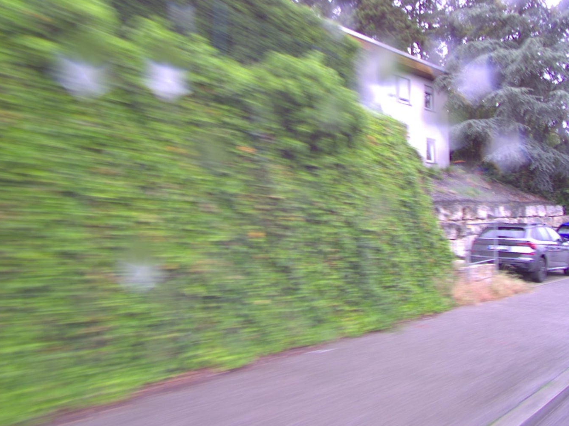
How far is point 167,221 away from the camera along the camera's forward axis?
14.0ft

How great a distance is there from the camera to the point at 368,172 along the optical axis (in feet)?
22.9

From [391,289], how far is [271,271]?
242 cm

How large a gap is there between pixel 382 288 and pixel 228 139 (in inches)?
127

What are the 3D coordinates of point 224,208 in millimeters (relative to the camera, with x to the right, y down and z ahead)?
(-697, -48, 4858)

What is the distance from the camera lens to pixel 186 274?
4.22 meters

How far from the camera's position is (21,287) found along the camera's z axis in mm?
3128

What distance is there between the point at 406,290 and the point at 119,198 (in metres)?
4.73

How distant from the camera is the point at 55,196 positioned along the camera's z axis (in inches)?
139

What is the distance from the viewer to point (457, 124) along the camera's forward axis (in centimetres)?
1949

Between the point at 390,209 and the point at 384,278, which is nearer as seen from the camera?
the point at 384,278

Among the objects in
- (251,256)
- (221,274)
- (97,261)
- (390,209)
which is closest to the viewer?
(97,261)

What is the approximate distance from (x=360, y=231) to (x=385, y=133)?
2.81 meters

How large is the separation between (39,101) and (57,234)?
123 centimetres

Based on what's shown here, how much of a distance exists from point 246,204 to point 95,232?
1872mm

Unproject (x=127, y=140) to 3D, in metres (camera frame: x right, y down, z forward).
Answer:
(-1.58, -0.70, 4.19)

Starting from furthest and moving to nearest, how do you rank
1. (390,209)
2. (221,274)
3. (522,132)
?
1. (522,132)
2. (390,209)
3. (221,274)

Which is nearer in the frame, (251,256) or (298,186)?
(251,256)

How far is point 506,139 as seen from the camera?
782 inches

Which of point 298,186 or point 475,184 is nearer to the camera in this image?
point 298,186

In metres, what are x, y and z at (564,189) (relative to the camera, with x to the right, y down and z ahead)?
(13.59, -1.08, 21.46)

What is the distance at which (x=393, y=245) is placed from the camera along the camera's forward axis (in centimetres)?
703

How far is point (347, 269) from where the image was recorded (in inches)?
234
